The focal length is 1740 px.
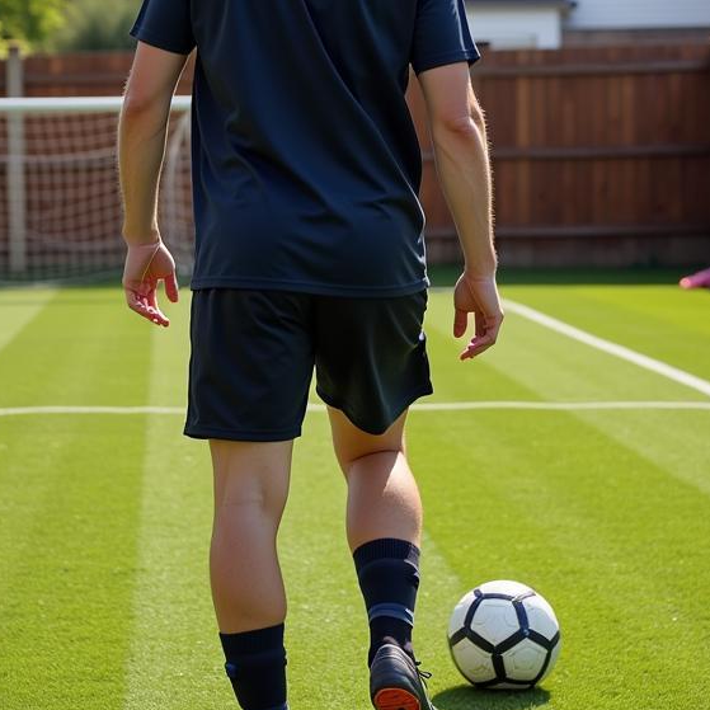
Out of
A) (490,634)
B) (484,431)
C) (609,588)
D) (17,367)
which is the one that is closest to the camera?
(490,634)

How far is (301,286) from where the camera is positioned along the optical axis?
3576mm

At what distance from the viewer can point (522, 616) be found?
4.41 metres

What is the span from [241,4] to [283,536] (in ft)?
9.66

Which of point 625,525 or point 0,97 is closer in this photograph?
point 625,525

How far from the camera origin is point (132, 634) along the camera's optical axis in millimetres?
4904

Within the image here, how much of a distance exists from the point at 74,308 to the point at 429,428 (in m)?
7.63

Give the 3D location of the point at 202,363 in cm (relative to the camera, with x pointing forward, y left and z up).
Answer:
(363, 32, -2)

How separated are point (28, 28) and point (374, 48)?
4342cm

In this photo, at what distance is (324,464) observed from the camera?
25.2 ft

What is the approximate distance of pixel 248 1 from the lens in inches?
141

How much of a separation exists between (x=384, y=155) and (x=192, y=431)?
707 millimetres

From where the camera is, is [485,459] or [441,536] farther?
[485,459]

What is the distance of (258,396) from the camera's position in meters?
3.61

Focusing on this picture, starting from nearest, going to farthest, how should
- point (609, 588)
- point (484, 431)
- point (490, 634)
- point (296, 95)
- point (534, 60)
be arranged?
point (296, 95) < point (490, 634) < point (609, 588) < point (484, 431) < point (534, 60)

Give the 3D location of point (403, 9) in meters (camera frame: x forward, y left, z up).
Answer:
(3.65, -0.10, 0.73)

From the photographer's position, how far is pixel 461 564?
5.69 metres

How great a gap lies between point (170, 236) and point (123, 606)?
15.2 m

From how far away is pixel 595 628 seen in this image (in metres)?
4.95

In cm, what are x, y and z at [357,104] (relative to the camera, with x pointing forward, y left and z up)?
(363, -1, 52)

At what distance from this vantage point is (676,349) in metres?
11.7

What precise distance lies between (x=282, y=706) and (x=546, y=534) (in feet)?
8.36
